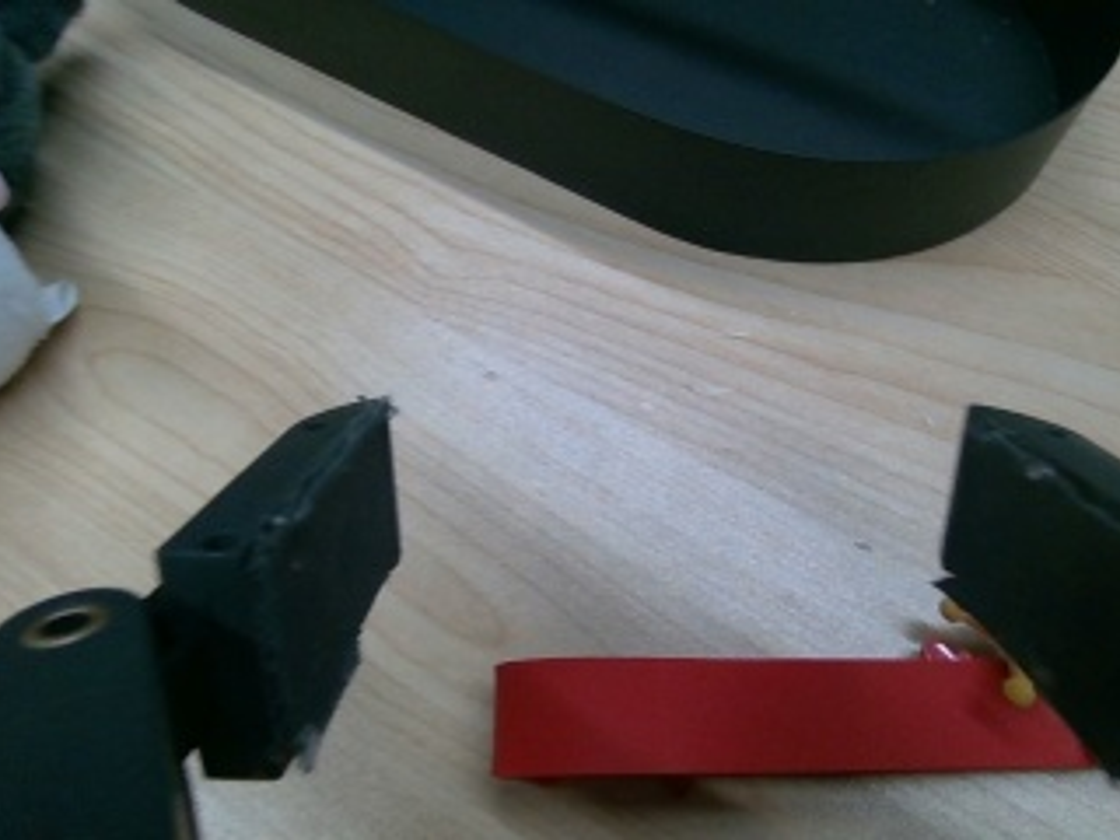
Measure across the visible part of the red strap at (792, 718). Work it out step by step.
Actual size ~ 1.5 cm
Edge pixels: (792, 663), (792, 771)
Size in pixels = 771 - 663 = 108 px
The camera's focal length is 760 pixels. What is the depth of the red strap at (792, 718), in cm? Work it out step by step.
Distance = focal length * actual size / size in pixels = 760 * 1.5 / 108 = 10.6 cm
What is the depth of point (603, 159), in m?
0.167
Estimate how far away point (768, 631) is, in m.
0.131
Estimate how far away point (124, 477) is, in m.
0.141
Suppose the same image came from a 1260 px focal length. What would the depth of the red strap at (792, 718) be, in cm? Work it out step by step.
Distance = focal length * actual size / size in pixels = 1260 * 1.5 / 108 = 17.5 cm
